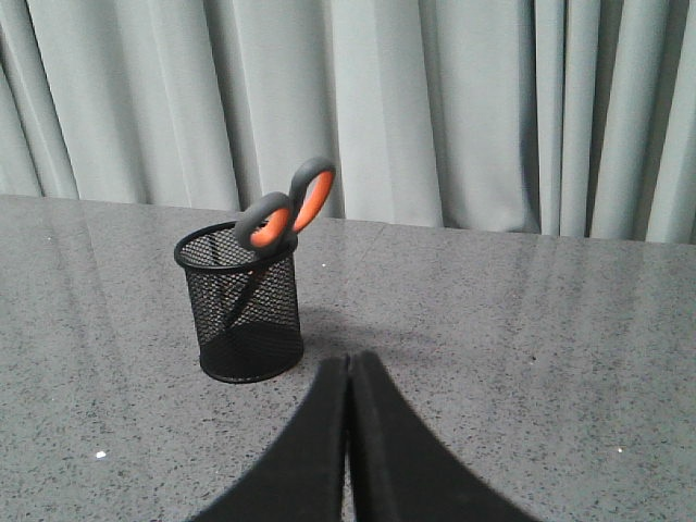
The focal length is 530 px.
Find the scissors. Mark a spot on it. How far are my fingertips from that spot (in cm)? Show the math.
Where the fingertips would meet: pixel (355, 394), depth ≈ 11.7 cm
Scissors: pixel (288, 212), depth ≈ 32.9 cm
Ahead = object depth - fingertip depth = 32.9 - 11.7 = 21.2 cm
Right of the fingertips ≈ -4.0 cm
Down from the fingertips ≈ -5.5 cm
Distance = √(ahead² + right² + down²) = √(21.2² + (-4.0)² + (-5.5)²) = 22.3 cm
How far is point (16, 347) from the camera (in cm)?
45.2
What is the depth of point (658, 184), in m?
0.584
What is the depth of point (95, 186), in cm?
79.9
